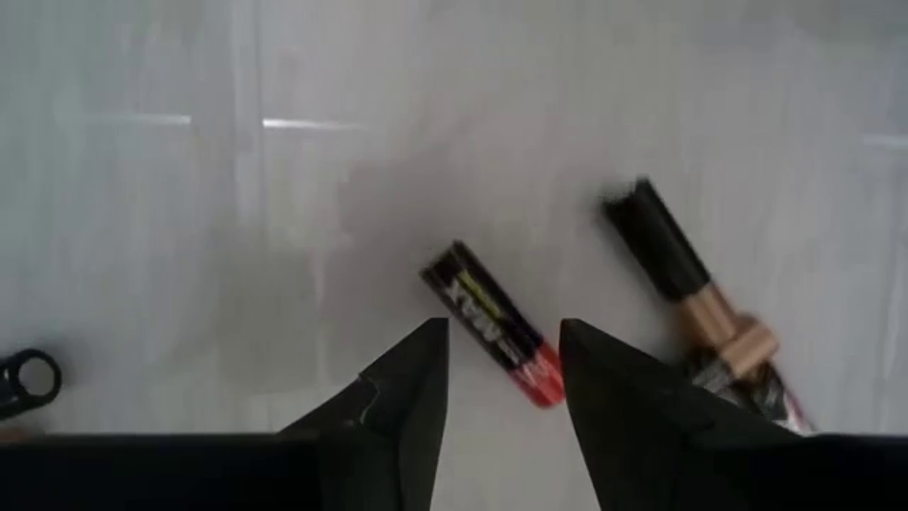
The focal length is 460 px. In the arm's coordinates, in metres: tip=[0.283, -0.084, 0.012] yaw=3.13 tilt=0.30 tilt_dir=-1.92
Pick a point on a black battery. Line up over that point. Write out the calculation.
Black battery: at (497, 325)
Where the gripper would land: (498, 331)
Error right in the image ≈ -0.001 m
Error up in the image ≈ 0.002 m
Image right, in the arm's axes = (cos(yaw), sin(yaw)) = (cos(3.13), sin(3.13)) = (-1.000, 0.012)
Image up, in the arm's axes = (-sin(yaw), cos(yaw)) = (-0.012, -1.000)
Move = error right × image right + error up × image up = -0.001 × (-1.000, 0.012) + 0.002 × (-0.012, -1.000) = (0.001, -0.002) m
Goal = tip + move = (0.283, -0.084) + (0.001, -0.002) = (0.284, -0.086) m
Distance to move = √(0.001² + (-0.002)²) = 0.002 m
Lined up to begin with (within 0.02 m)? 0.002 < 0.02, so yes
